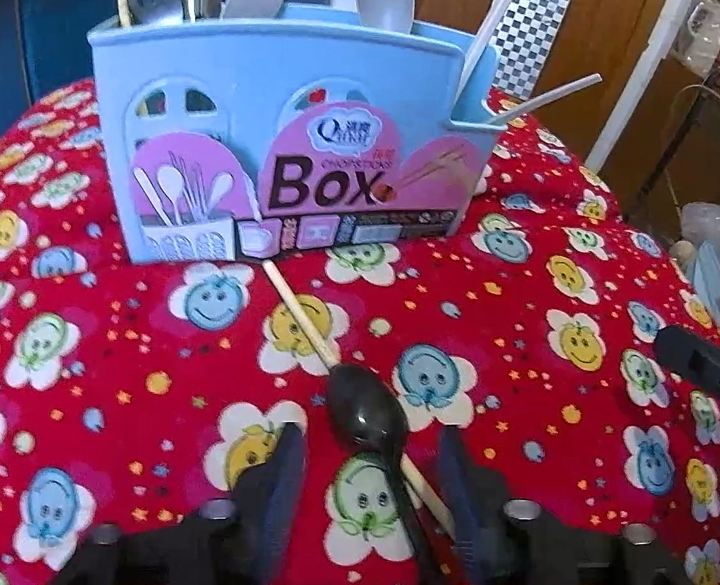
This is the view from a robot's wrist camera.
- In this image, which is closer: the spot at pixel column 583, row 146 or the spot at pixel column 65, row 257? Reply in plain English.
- The spot at pixel column 65, row 257.
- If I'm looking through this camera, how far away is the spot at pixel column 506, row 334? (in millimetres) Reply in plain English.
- That's 176 millimeters.
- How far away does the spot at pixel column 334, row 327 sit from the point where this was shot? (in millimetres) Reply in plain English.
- It's about 164 millimeters away.
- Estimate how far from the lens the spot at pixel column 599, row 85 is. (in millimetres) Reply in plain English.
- Depth: 1132 millimeters.
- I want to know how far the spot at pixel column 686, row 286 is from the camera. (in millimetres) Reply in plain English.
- Somewhere near 246 millimeters.
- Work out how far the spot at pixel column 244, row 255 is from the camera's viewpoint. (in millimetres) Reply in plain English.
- Approximately 180 millimeters.
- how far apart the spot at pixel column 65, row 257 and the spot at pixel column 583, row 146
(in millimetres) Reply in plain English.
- Straight line: 1652 millimeters.
